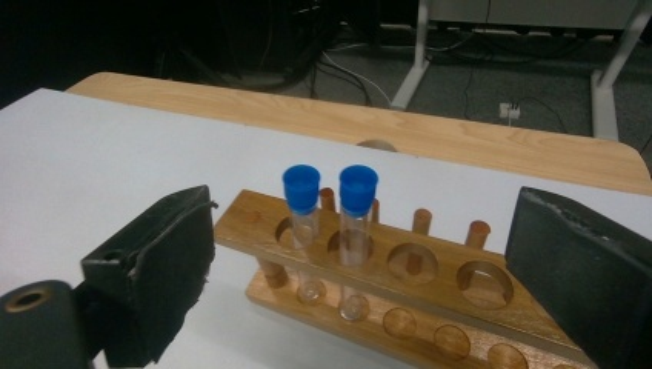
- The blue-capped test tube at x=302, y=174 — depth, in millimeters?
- About 146 millimeters.
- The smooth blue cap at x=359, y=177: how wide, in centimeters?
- The smooth blue cap at x=359, y=177: about 1.4 centimeters.
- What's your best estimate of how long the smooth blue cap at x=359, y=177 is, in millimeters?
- Somewhere around 22 millimeters.
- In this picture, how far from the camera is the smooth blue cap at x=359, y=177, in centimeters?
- The camera is 14.0 centimeters from the smooth blue cap at x=359, y=177.
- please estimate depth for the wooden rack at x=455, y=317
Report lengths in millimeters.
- Looks like 142 millimeters.
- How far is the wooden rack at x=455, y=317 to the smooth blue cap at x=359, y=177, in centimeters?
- Somewhere around 7.3 centimeters.
